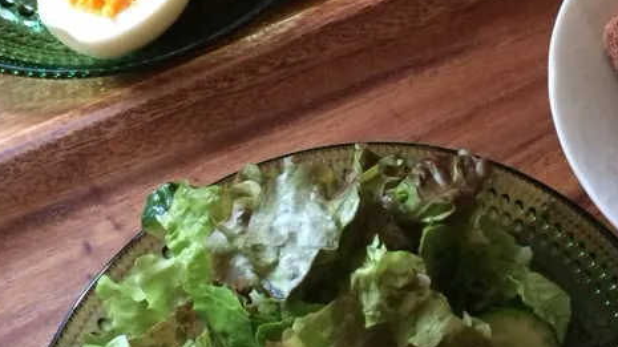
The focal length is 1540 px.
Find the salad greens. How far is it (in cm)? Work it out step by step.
Pixel: (330, 331)
Opposite edges: (106, 311), (561, 339)
Apparent size = √((561 - 106)² + (339 - 311)²) = 456 px
Real size ≈ 10.7 cm
Depth = focal length · real size / apparent size = 1540 · 10.7 / 456 = 36.1 cm
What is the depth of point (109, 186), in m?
0.435
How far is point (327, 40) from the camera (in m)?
0.449
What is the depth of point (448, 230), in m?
0.369
